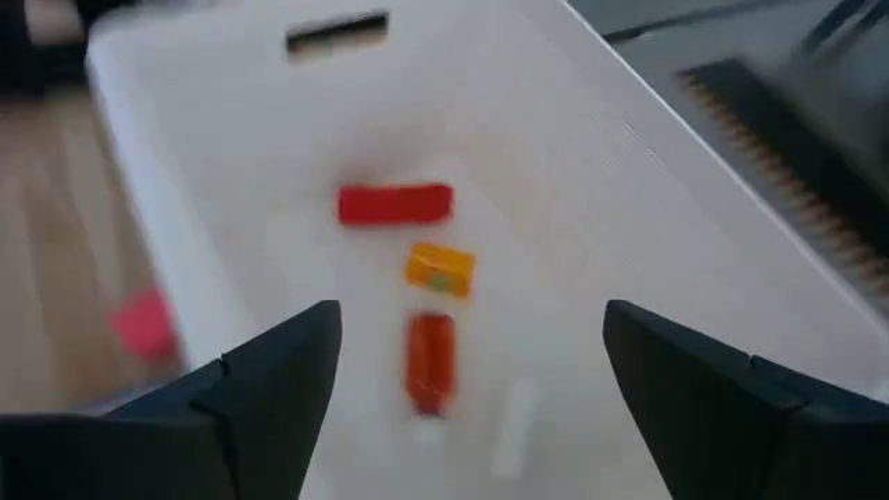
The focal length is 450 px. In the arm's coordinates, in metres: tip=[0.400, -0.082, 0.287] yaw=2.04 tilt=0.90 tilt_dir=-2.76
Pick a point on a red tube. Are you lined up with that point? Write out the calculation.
Red tube: at (427, 363)
Where the gripper would land if it went straight down: (419, 459)
Offset right in the image ≈ 0.003 m
Offset up in the image ≈ 0.069 m
Image right, in the arm's axes = (cos(yaw), sin(yaw)) = (cos(2.04), sin(2.04)) = (-0.452, 0.892)
Image up, in the arm's axes = (-sin(yaw), cos(yaw)) = (-0.892, -0.452)
Move = offset right · image right + offset up · image up = 0.003 · (-0.452, 0.892) + 0.069 · (-0.892, -0.452) = (-0.063, -0.029) m
New position = tip + move = (0.400, -0.082) + (-0.063, -0.029) = (0.337, -0.111) m
Length of the move = √((-0.063)² + (-0.029)²) = 0.069 m
Lined up (within 0.02 m)? 0.069 ≥ 0.02, so no
